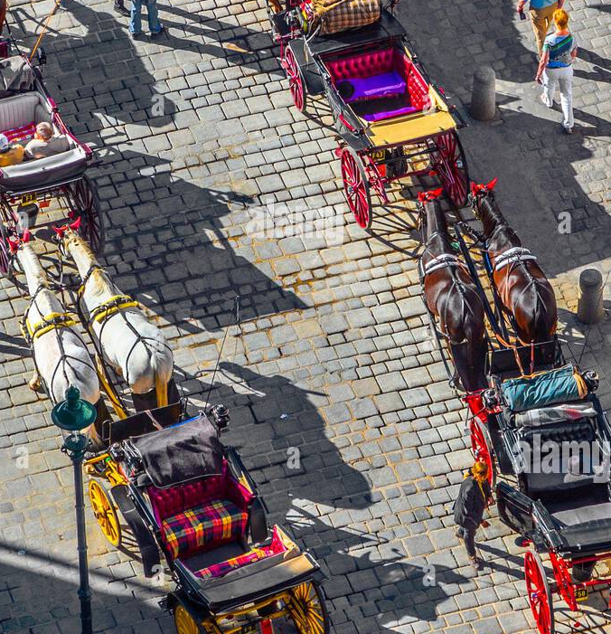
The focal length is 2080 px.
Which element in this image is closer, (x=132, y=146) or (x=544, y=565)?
(x=544, y=565)

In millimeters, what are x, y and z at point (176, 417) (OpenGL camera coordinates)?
(-1482, -1154, -23919)

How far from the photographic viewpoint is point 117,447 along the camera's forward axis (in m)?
23.2

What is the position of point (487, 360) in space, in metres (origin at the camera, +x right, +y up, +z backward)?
(2.18, -0.52, -24.91)

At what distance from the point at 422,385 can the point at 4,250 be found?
5.59 meters

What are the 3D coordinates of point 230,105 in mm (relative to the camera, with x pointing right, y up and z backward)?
(-1051, 2944, -28837)

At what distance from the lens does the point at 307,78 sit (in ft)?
94.2

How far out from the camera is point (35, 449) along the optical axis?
25.1m

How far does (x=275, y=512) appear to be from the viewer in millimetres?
24516

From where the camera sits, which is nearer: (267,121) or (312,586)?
(312,586)

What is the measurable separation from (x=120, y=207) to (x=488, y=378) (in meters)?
5.82

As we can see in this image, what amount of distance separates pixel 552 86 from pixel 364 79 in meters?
2.66

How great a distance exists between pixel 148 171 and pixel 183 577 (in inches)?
296

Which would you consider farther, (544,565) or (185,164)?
(185,164)

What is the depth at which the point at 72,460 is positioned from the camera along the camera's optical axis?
22674mm

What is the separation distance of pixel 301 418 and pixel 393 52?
5640 mm

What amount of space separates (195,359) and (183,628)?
4.29m

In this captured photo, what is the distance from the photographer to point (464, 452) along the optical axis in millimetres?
25121

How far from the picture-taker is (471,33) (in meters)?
29.9

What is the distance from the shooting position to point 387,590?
23.8 meters

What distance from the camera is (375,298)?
87.5 feet
